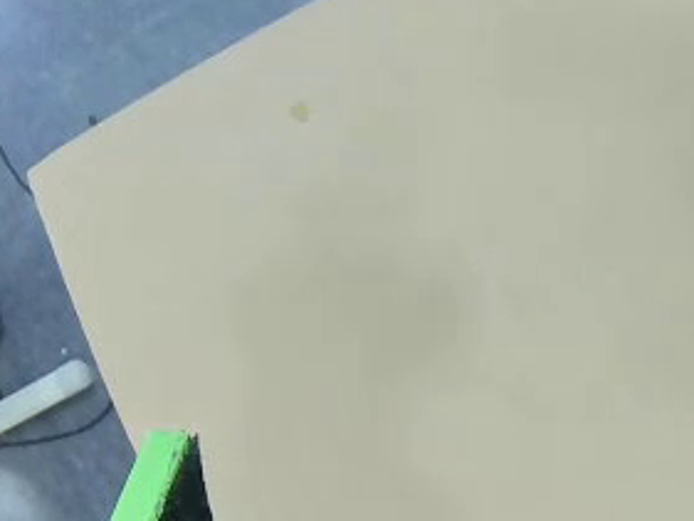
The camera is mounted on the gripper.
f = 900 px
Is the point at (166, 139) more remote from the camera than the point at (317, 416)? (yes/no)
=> yes
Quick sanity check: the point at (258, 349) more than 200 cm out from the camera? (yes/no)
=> no
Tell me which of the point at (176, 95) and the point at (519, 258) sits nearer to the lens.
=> The point at (519, 258) is nearer.
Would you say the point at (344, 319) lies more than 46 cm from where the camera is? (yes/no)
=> yes
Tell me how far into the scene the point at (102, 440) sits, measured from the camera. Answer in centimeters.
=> It's 169.8 cm away.
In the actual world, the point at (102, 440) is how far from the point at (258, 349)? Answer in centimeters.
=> Estimated: 109.0 cm.
